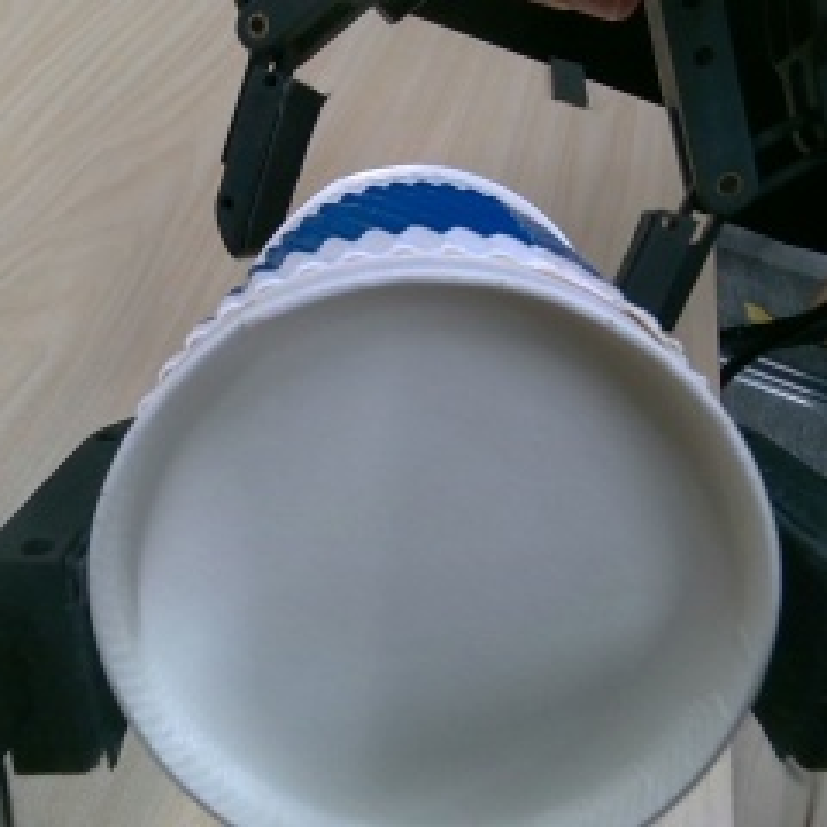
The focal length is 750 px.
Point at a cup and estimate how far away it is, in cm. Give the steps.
Position in the image: (425, 532)
Edge pixels: (187, 346), (687, 784)
Apparent span = sqrt((687 - 187)**2 + (784 - 346)**2) = 665 px
True span ~ 6.4 cm
Depth = focal length * true span / apparent span = 750 * 6.4 / 665 = 7.2 cm
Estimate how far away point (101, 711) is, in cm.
7.5
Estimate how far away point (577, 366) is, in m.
0.068
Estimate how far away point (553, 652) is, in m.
0.075
